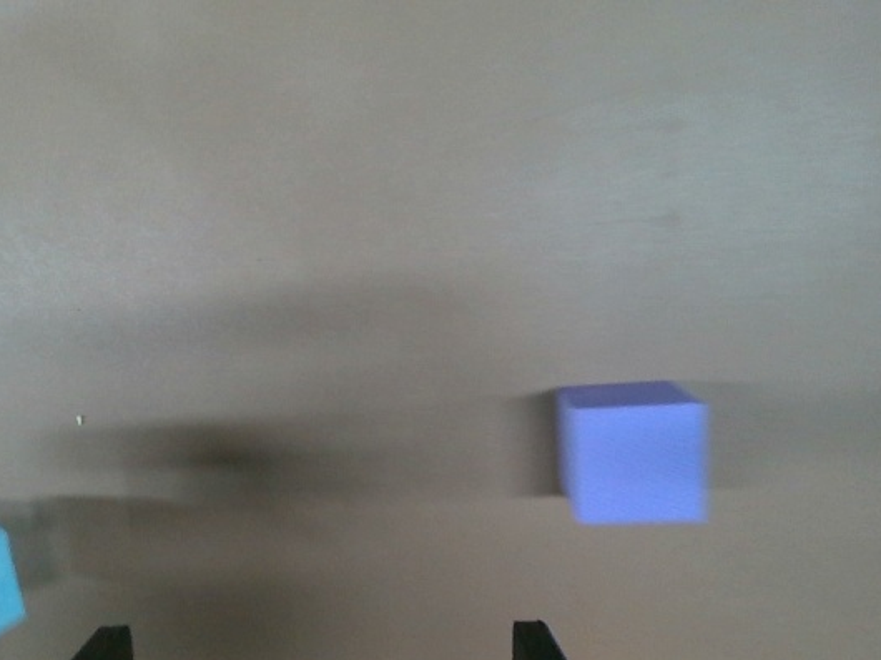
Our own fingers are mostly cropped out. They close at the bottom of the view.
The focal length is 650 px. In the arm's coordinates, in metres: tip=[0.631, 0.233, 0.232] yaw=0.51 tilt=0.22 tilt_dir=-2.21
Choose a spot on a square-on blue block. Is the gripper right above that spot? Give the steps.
Square-on blue block: pixel (630, 436)
Spot straight below the gripper: (421, 423)
Error right in the picture ~ 0.107 m
Error up in the picture ~ 0.011 m, ignoring height (the point only appears below the landing spot because of the viewpoint)
Picture right, in the arm's axes = (cos(yaw), sin(yaw)) = (cos(0.51), sin(0.51)) = (0.873, 0.488)
Picture up, in the arm's axes = (-sin(yaw), cos(yaw)) = (-0.488, 0.873)
Move = error right * picture right + error up * picture up = 0.107 * (0.873, 0.488) + 0.011 * (-0.488, 0.873) = (0.088, 0.062) m
Target = tip + move = (0.631, 0.233) + (0.088, 0.062) = (0.719, 0.295) m
Length of the move = sqrt(0.088**2 + 0.062**2) = 0.108 m
Lined up (within 0.02 m)? 0.108 >= 0.02, so no
